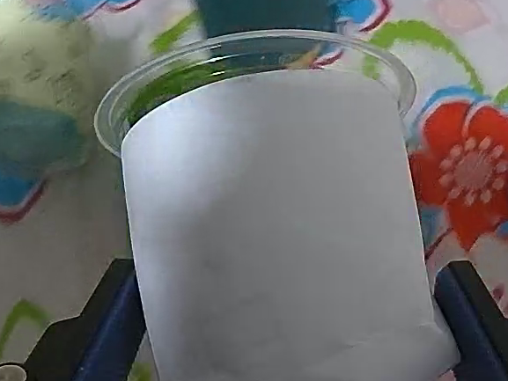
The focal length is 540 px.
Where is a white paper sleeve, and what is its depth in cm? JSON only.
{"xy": [278, 253], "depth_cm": 8.7}
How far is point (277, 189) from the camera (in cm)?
9.1
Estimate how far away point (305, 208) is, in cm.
9.0
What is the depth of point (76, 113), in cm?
21.4
